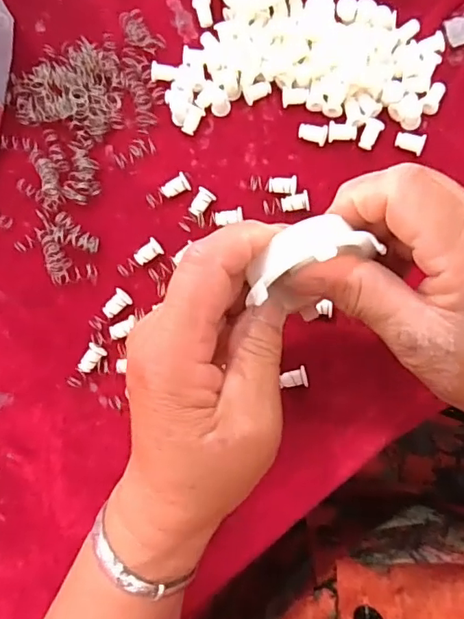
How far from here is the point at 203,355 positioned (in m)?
0.186

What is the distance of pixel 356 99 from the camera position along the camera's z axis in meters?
0.304

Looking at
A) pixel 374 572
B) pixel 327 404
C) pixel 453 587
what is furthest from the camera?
pixel 327 404

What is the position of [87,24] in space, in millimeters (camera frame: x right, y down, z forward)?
(-93, -183, 339)

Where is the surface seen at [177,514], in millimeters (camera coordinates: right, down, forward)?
(-20, 77, 197)

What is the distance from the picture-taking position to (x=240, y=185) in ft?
1.017

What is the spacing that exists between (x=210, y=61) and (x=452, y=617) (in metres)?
0.313

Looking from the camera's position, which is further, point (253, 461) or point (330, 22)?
point (330, 22)

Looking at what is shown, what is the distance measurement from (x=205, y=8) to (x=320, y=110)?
0.097 meters

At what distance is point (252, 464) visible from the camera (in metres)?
0.195

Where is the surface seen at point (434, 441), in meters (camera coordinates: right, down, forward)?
(0.161, 0.105, 0.410)

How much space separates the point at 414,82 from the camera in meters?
0.300

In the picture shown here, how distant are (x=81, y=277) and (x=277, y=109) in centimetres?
15.5

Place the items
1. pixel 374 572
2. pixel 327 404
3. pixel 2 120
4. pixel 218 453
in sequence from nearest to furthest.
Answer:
pixel 218 453 → pixel 374 572 → pixel 327 404 → pixel 2 120

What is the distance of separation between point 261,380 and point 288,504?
4.64 inches

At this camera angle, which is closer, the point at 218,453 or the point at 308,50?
the point at 218,453

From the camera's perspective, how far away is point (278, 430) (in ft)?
0.649

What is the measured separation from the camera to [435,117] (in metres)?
0.302

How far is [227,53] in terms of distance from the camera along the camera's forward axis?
313mm

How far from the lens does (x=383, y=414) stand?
28.3cm

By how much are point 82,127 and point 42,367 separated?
0.146m

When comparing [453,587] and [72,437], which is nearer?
[453,587]

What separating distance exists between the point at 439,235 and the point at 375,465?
30.5 cm
